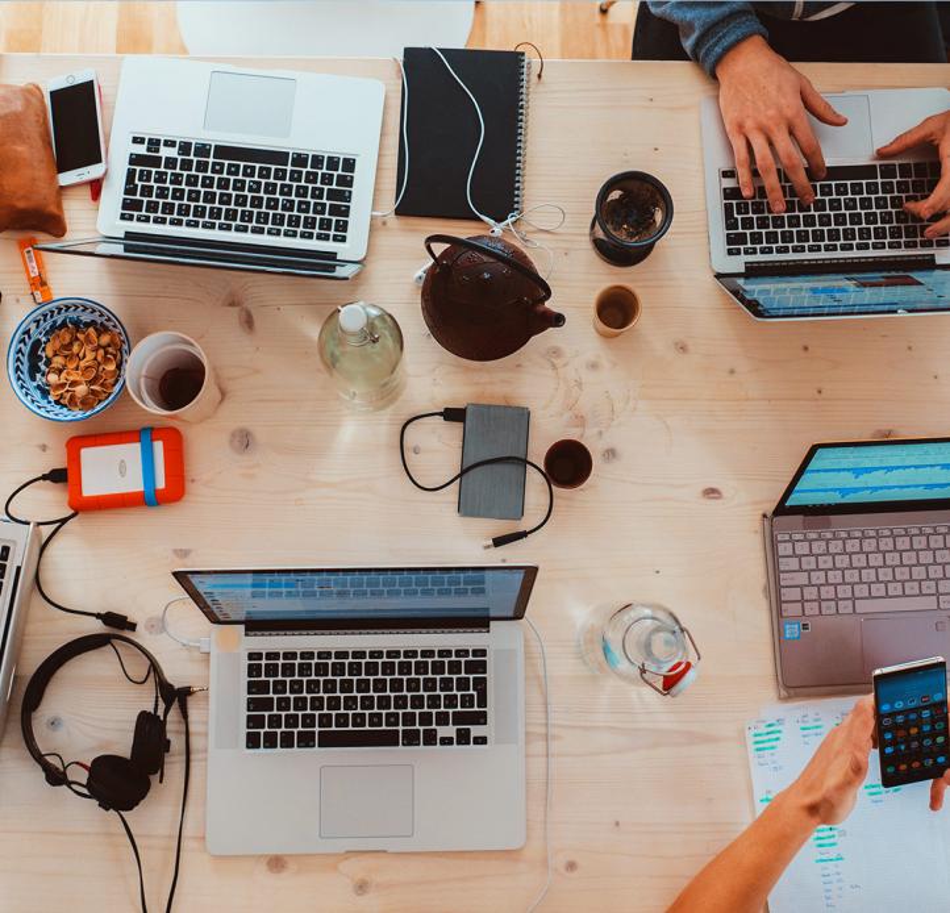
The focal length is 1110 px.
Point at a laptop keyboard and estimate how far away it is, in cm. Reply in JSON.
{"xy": [366, 697], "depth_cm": 125.9}
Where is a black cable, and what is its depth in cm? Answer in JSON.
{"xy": [474, 466], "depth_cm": 130.3}
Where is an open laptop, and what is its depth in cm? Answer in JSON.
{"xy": [366, 708], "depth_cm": 125.8}
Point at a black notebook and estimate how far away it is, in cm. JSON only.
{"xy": [461, 133], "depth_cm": 135.3}
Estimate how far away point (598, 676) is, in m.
1.281
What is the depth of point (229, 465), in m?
1.314
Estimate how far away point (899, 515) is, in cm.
130.0
